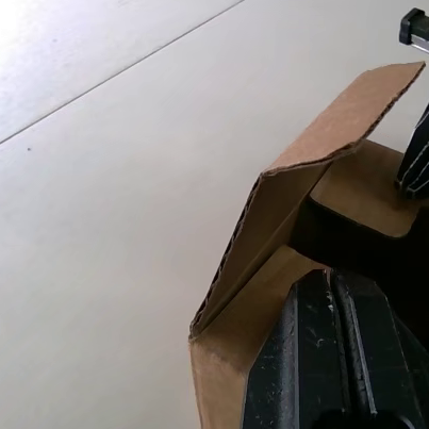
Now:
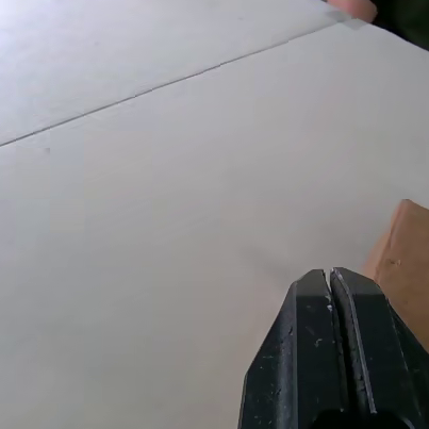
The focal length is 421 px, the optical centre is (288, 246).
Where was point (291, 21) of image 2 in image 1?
out of view
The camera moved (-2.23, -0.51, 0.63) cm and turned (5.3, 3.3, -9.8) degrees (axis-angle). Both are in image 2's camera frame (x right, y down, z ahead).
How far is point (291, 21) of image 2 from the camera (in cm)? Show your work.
In image 1: out of view, so can't triangulate
Estimated depth ~ 46.9 cm
